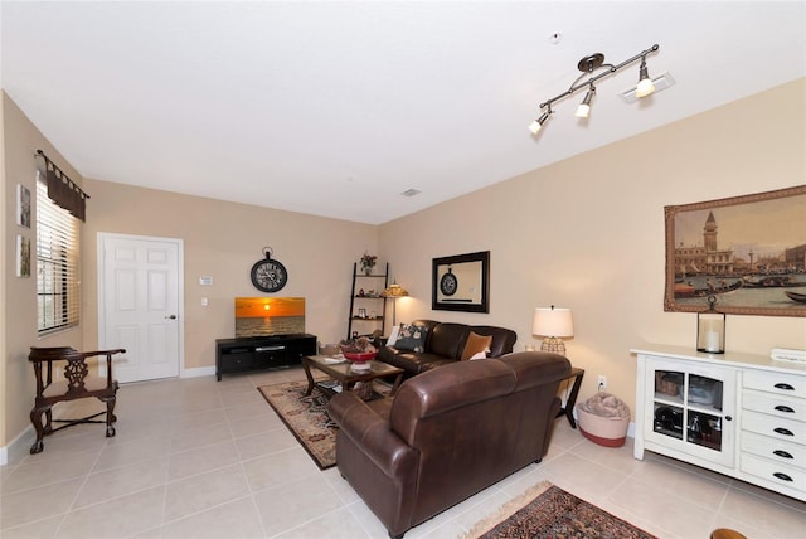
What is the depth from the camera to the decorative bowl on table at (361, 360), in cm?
350.2
